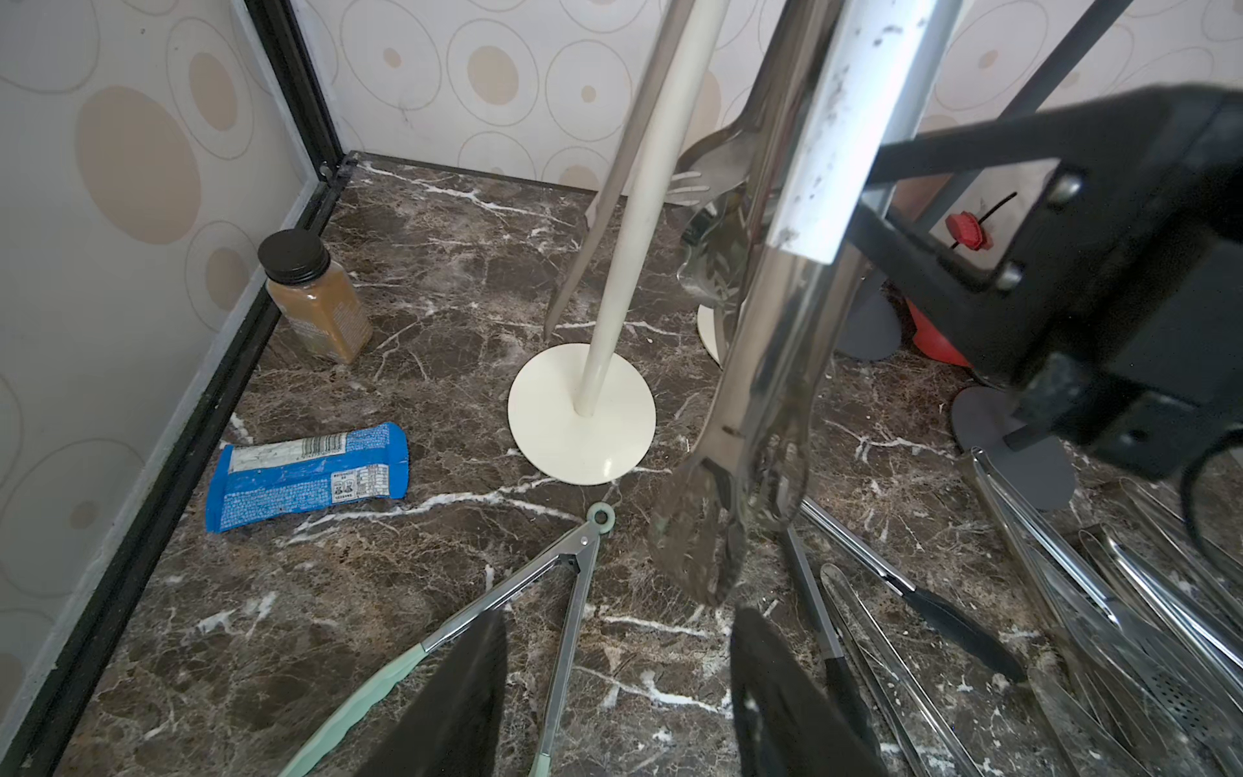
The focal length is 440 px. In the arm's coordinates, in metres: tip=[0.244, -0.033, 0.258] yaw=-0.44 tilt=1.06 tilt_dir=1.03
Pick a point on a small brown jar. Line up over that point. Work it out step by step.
Small brown jar: pixel (308, 281)
Where the gripper would land: (557, 675)
Error right in the image ≈ -0.204 m
Error up in the image ≈ 0.228 m
Image right, in the arm's axes = (cos(yaw), sin(yaw)) = (cos(-0.44), sin(-0.44)) = (0.905, -0.426)
Image up, in the arm's axes = (-sin(yaw), cos(yaw)) = (0.426, 0.905)
Move = error right × image right + error up × image up = -0.204 × (0.905, -0.426) + 0.228 × (0.426, 0.905) = (-0.087, 0.293) m
Goal = tip + move = (0.244, -0.033) + (-0.087, 0.293) = (0.157, 0.260) m
Length of the move = √((-0.087)² + 0.293²) = 0.306 m
Lined up to begin with (within 0.02 m)? 0.306 ≥ 0.02, so no
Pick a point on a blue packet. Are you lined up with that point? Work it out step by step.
Blue packet: pixel (300, 476)
Where the gripper would land: (557, 675)
Error right in the image ≈ -0.202 m
Error up in the image ≈ 0.119 m
Image right, in the arm's axes = (cos(yaw), sin(yaw)) = (cos(-0.44), sin(-0.44)) = (0.905, -0.426)
Image up, in the arm's axes = (-sin(yaw), cos(yaw)) = (0.426, 0.905)
Move = error right × image right + error up × image up = -0.202 × (0.905, -0.426) + 0.119 × (0.426, 0.905) = (-0.132, 0.194) m
Goal = tip + move = (0.244, -0.033) + (-0.132, 0.194) = (0.112, 0.161) m
Length of the move = √((-0.132)² + 0.194²) = 0.235 m
Lined up (within 0.02 m)? 0.235 ≥ 0.02, so no
